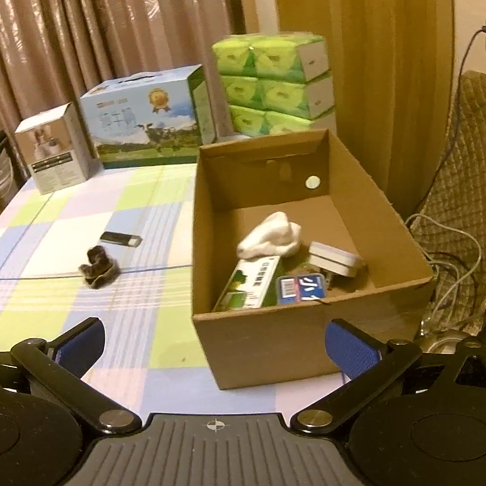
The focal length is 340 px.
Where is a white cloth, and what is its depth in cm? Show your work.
Location: (271, 236)
Opposite edges: (266, 217), (270, 256)
Size in pixels = sqrt((270 - 266)^2 + (256 - 217)^2) = 39 px
Real size: about 5.3 cm
Depth = focal length * real size / size in pixels = 340 * 5.3 / 39 = 46.2 cm
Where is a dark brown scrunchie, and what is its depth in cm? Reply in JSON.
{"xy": [97, 267], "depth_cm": 49.6}
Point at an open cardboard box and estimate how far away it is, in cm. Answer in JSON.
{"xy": [261, 343], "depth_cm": 28.2}
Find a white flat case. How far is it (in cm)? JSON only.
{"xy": [336, 258], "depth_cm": 38.5}
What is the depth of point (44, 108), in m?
1.53
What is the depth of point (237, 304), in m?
0.36
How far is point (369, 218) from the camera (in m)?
0.39
